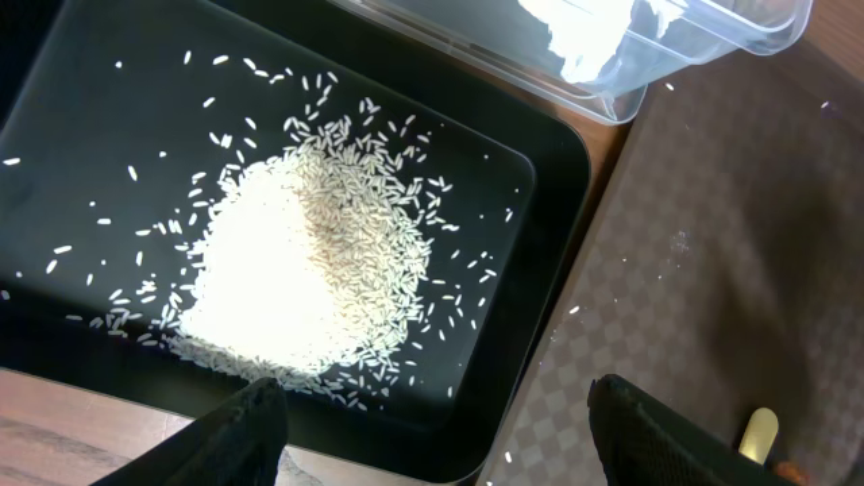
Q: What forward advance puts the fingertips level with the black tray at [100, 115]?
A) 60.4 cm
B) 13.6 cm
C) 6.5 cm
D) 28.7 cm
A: B
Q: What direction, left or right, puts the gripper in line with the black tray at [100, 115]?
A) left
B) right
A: A
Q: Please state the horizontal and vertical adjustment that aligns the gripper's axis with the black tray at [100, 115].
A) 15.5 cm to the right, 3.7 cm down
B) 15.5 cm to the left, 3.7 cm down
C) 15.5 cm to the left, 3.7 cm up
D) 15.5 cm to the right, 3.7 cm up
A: C
